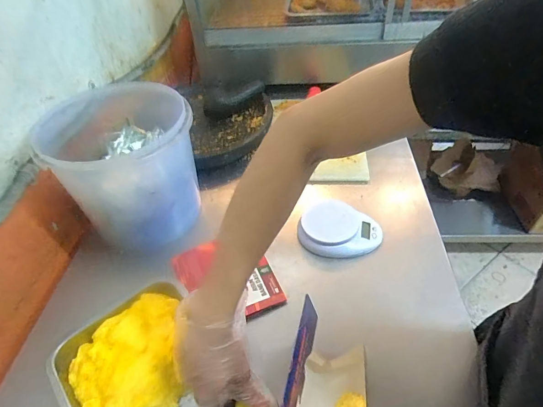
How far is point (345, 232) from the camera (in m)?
0.66
